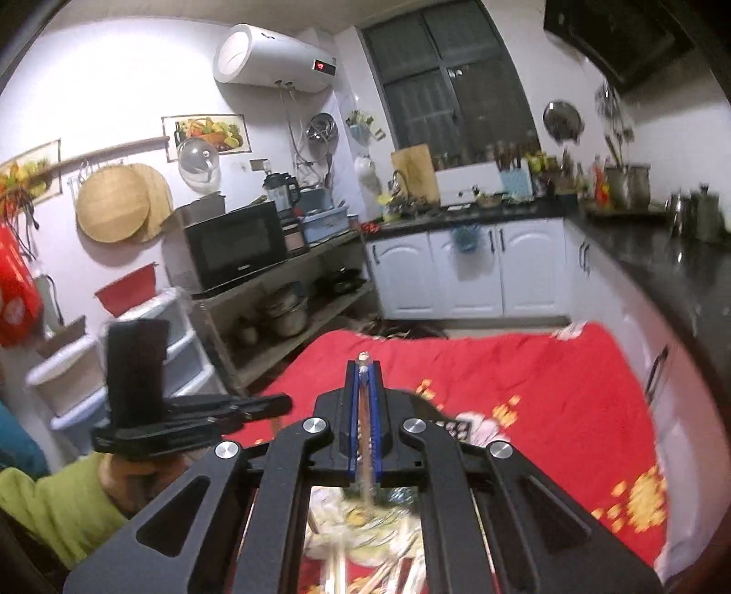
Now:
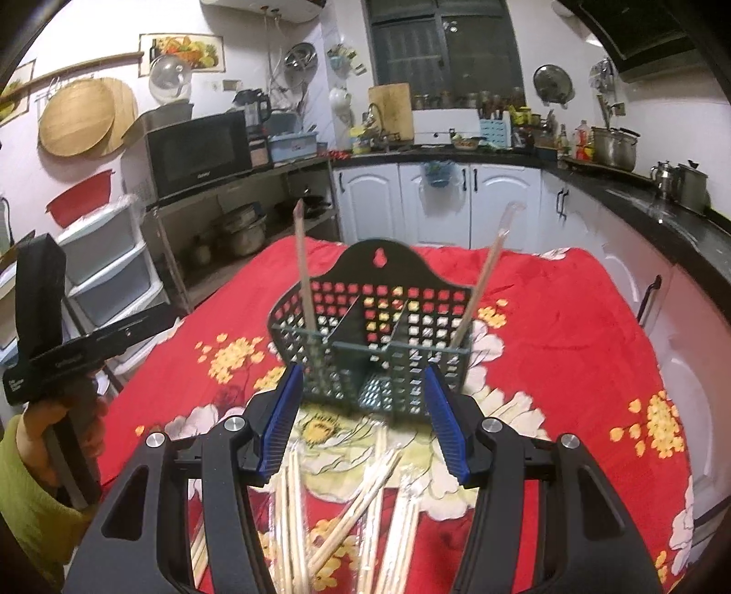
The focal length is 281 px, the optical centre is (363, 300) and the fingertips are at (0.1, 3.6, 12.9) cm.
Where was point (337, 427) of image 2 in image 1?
[373, 515]
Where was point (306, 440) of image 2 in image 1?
[350, 524]
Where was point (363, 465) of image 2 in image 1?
[390, 542]
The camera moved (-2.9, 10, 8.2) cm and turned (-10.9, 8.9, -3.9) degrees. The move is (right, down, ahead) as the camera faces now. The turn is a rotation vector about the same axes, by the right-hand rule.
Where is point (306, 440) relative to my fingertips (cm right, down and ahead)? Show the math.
In image 1: (350, 524)
Lens distortion: too large to triangulate
Depth ≈ 25.2 cm
Right of the camera ≈ -5.7 cm
Down from the camera ≈ 14.0 cm
Offset = (right, down, depth) − fingertips = (-5.7, 14.0, 25.2) − (0.1, 3.6, 12.9) = (-5.8, 10.4, 12.3) cm
Is that point where the fingertips would close? no
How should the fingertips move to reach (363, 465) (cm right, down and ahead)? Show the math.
In image 1: (390, 542)
Lens distortion: too large to triangulate
Depth ≈ 22.4 cm
Right of the camera ≈ 0.0 cm
Down from the camera ≈ 15.0 cm
Offset = (right, down, depth) − fingertips = (0.0, 15.0, 22.4) − (0.1, 3.6, 12.9) = (-0.1, 11.4, 9.5) cm
Is that point where the fingertips would close? no
